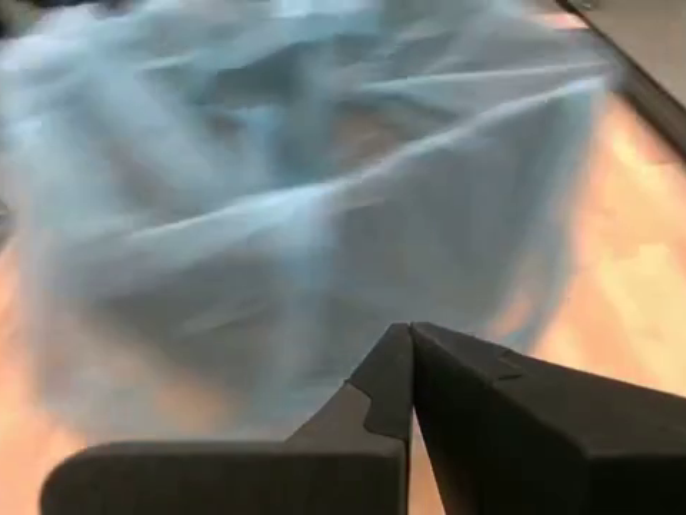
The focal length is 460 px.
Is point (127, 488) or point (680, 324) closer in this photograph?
point (127, 488)

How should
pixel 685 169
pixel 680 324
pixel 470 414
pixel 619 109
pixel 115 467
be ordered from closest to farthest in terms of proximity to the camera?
pixel 115 467
pixel 470 414
pixel 680 324
pixel 685 169
pixel 619 109

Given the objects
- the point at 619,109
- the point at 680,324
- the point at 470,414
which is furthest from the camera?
the point at 619,109

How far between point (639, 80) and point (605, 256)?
0.295 meters

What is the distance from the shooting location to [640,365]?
32.1 cm

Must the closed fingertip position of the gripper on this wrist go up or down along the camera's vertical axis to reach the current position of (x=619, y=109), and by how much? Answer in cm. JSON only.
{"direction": "up", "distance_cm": 19.5}

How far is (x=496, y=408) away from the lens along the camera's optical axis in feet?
0.208

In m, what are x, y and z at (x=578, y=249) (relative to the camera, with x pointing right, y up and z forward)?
(0.208, 0.007, 0.398)

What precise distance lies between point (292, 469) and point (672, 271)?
435 mm

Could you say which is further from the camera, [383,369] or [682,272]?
[682,272]

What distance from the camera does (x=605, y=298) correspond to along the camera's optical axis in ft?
1.188

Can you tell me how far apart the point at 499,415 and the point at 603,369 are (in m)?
0.315

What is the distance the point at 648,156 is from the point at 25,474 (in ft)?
2.021

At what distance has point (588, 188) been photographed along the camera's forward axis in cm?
44.8

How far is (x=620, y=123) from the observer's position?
0.512 meters

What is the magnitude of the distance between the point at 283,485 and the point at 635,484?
2.7 cm

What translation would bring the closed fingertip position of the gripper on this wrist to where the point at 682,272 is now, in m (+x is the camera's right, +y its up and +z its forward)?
(0.266, 0.007, 0.259)

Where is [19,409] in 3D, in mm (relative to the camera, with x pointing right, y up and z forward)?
(-250, -118, 365)

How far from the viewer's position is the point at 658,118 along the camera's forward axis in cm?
49.4

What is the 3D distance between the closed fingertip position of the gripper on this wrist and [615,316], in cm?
31.3

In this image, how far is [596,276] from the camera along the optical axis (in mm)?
377

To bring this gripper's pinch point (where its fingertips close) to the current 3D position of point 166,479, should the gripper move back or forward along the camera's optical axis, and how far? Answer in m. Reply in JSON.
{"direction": "back", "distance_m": 0.072}

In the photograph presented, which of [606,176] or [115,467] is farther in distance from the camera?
[606,176]

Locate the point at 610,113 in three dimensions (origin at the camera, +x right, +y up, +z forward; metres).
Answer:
(0.315, 0.169, 0.528)

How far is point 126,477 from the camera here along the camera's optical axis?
0.120ft

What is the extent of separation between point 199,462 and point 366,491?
0.013 m

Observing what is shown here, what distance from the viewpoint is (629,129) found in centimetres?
50.3
